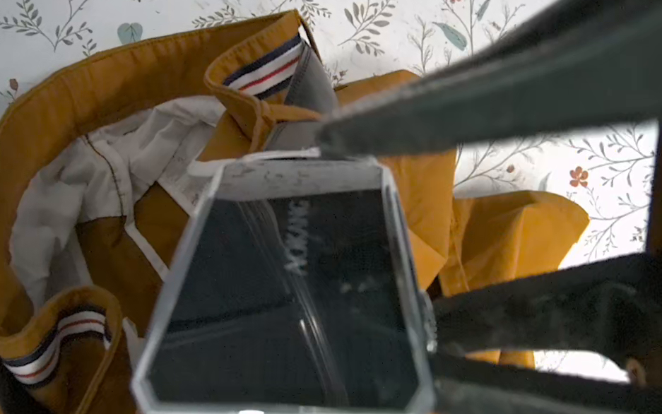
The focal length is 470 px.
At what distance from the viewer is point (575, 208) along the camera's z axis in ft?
1.24

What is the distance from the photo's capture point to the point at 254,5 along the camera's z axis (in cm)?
40.5

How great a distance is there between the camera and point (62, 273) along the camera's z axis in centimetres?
28.8

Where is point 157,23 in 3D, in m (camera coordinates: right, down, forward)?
(-0.136, -0.131, 0.383)

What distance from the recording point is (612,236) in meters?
0.42

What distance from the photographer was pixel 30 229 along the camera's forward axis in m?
0.28

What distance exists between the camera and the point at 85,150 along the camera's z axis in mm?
326

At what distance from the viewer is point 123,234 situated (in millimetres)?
318

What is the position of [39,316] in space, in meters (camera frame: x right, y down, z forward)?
(-0.137, 0.049, 0.214)

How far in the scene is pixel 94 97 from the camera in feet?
1.06

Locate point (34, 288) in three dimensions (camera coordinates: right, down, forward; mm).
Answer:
(-174, 45, 267)

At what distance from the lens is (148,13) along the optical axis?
383 millimetres
